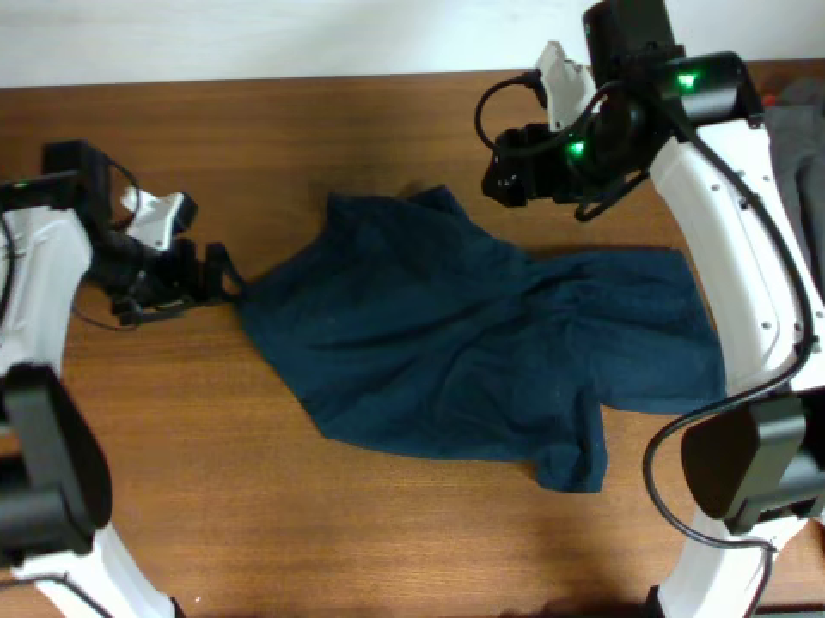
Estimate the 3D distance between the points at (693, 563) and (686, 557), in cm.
1.3
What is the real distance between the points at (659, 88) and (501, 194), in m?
0.217
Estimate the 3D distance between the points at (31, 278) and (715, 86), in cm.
48.6
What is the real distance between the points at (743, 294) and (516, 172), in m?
0.259
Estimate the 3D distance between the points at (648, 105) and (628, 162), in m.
0.090
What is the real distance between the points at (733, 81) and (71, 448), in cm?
48.9
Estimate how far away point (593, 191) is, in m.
0.698
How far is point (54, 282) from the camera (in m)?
0.563
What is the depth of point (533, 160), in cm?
67.4
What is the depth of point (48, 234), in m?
0.588
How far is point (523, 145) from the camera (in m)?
0.682
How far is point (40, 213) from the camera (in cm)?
60.5
